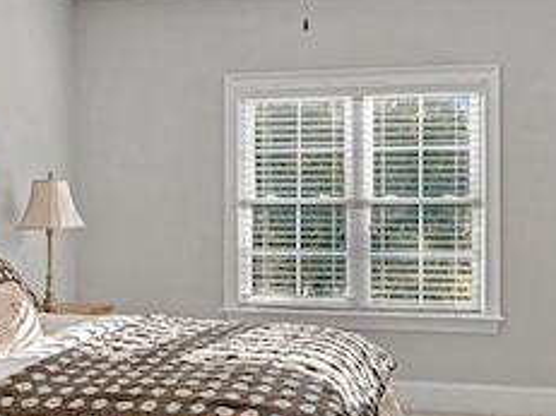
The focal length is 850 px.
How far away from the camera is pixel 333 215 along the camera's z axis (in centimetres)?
555

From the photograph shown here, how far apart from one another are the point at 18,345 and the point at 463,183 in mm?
3088

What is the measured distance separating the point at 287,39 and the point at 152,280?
6.10 feet

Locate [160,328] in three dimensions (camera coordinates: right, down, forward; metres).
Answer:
(-0.51, 0.52, 3.65)

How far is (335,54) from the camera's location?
5466mm

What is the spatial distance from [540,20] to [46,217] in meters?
3.18

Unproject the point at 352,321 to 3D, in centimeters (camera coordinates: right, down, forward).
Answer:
(48, 72, 545)

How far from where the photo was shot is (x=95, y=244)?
5873mm

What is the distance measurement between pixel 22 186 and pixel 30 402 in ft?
9.58

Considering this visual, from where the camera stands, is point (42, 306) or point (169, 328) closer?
point (169, 328)

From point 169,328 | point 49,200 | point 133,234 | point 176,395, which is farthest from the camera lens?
point 133,234

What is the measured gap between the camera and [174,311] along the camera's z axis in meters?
5.75

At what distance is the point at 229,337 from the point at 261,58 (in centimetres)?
264

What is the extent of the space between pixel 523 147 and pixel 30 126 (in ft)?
10.0

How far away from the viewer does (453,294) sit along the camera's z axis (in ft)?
17.6

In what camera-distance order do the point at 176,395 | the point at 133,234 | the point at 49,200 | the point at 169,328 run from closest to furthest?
1. the point at 176,395
2. the point at 169,328
3. the point at 49,200
4. the point at 133,234

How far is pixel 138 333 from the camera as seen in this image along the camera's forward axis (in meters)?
3.55

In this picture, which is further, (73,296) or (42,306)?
(73,296)

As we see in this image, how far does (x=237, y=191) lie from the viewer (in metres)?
5.66

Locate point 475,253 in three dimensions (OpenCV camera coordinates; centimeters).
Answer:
(124, 29, 533)

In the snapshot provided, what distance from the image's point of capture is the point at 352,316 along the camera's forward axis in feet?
17.9

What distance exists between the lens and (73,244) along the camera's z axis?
5850 millimetres

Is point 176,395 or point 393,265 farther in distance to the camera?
point 393,265
